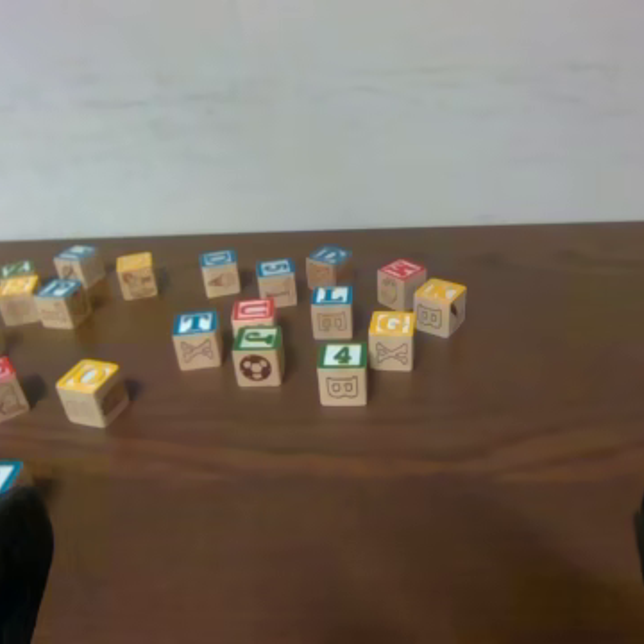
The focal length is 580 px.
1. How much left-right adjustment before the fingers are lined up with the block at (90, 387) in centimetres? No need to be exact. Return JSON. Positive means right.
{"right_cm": -15}
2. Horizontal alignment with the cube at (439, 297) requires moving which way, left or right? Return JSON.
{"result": "right"}
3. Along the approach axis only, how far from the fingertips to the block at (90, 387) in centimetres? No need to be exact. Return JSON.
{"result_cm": 24}
